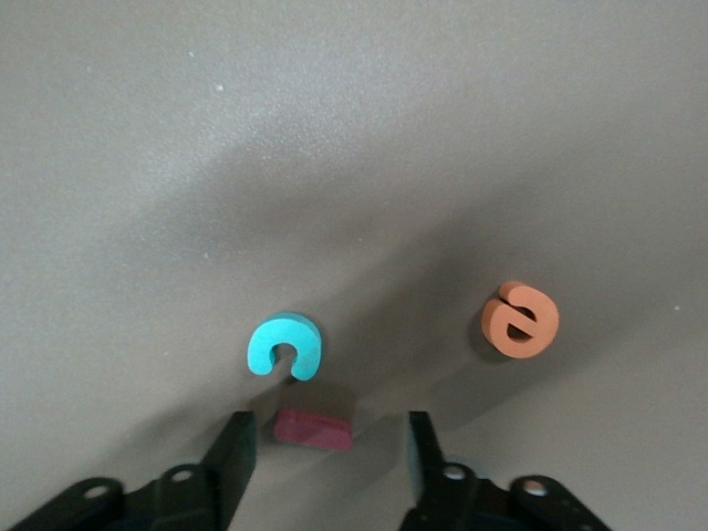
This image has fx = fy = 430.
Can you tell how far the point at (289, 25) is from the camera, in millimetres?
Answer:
Maybe 130 mm.
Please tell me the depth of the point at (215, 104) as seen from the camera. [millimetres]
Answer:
Looks like 132 mm.
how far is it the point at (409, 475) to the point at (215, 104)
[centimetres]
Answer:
Approximately 14.8 cm.
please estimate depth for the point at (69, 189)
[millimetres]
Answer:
Roughly 134 mm from the viewpoint.
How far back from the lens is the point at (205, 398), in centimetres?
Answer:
Somewhere near 15.2 cm.
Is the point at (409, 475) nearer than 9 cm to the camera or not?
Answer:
No.
